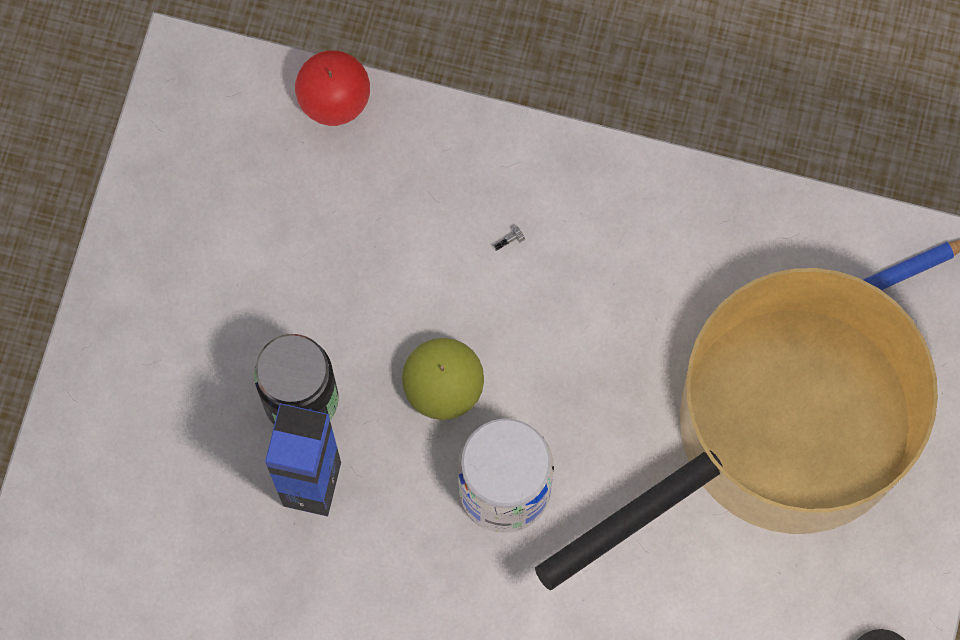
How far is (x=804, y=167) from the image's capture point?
121.69 inches

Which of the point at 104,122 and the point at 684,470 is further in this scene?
the point at 104,122

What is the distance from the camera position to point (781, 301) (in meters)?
2.187

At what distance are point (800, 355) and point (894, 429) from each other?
10.0cm

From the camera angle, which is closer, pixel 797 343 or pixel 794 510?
pixel 794 510

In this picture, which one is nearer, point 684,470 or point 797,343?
point 684,470

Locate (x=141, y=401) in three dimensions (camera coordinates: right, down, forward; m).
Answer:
(-0.284, 0.068, 2.201)

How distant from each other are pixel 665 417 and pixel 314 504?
305mm

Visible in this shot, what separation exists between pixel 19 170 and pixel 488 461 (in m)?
1.194

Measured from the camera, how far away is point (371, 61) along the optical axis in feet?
10.252

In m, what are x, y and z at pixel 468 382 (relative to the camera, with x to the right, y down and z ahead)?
(-0.009, 0.051, 2.147)

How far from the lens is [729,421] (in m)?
2.191

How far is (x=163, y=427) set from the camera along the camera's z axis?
7.201ft

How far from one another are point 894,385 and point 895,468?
0.071 metres

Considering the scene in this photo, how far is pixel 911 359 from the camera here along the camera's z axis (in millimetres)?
2141

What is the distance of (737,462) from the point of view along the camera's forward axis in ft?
7.161

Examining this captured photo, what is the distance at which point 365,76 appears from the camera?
222.7cm
